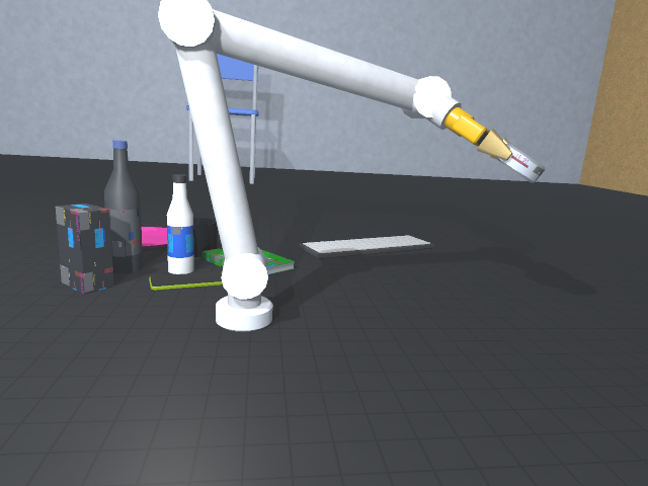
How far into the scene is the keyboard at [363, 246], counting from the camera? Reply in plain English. Looks like 53.7 inches.
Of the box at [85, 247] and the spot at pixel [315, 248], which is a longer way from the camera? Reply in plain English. The spot at pixel [315, 248] sits farther back.
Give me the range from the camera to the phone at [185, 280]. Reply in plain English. Its depth is about 39.0 inches.
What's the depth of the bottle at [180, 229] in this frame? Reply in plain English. 40.6 inches from the camera.
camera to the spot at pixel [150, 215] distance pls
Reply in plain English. Depth: 67.2 inches.
